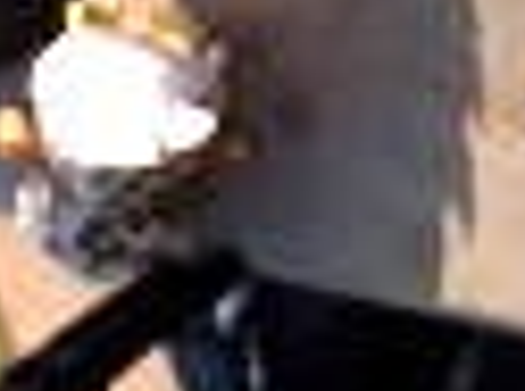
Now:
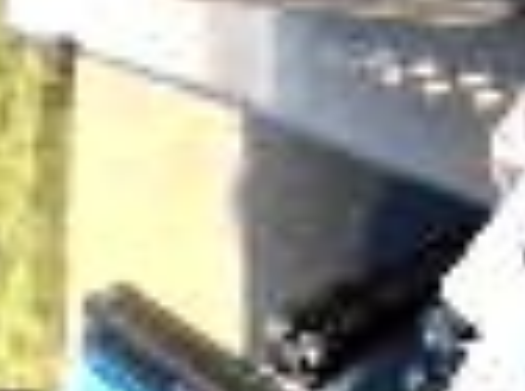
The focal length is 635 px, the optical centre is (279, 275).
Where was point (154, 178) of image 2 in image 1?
hidden
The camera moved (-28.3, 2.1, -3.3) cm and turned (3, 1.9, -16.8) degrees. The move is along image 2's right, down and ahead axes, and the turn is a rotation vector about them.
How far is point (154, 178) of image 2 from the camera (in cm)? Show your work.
In image 1: hidden, so can't triangulate
Estimated depth ≈ 151.6 cm
